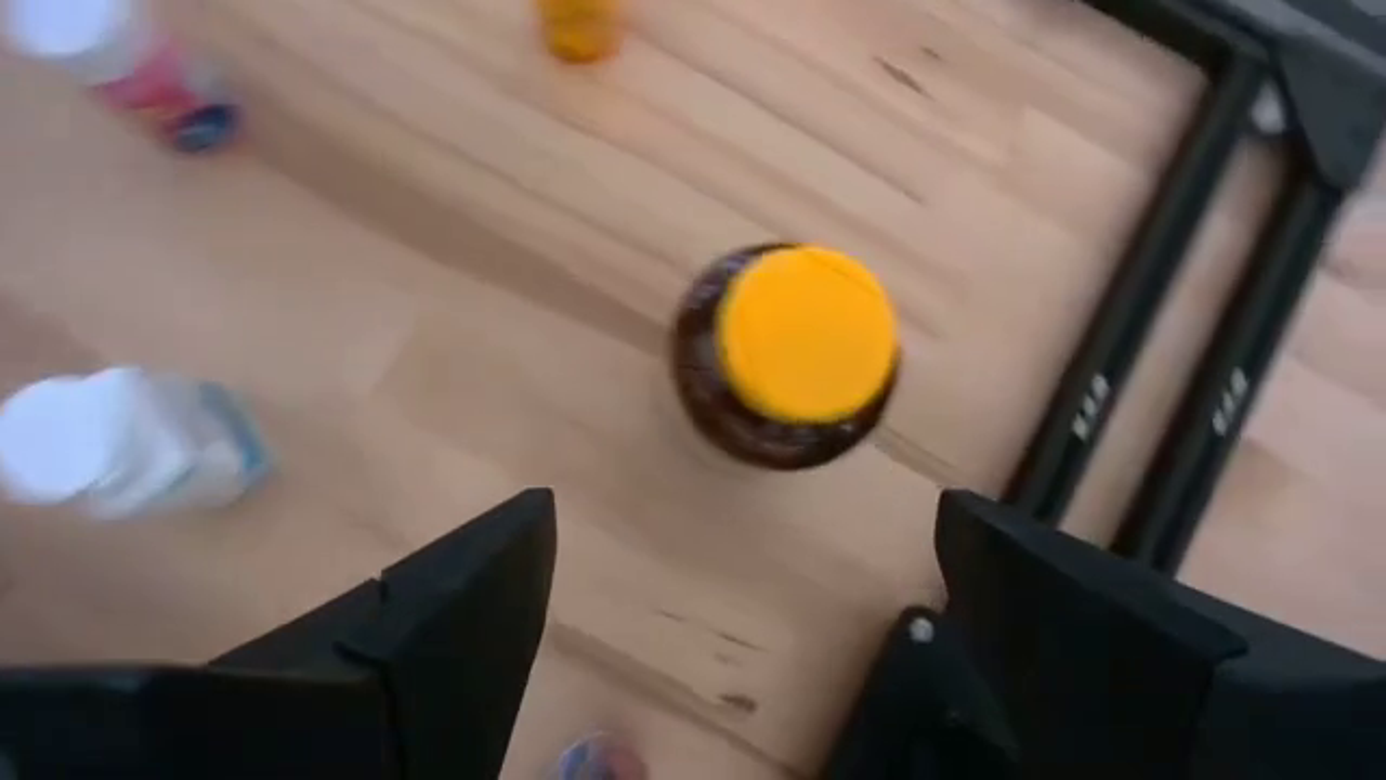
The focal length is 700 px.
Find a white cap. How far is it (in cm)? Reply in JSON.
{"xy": [59, 419], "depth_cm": 22.0}
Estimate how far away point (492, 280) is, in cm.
31.9
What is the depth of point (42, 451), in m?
0.22
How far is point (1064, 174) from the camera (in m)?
0.35
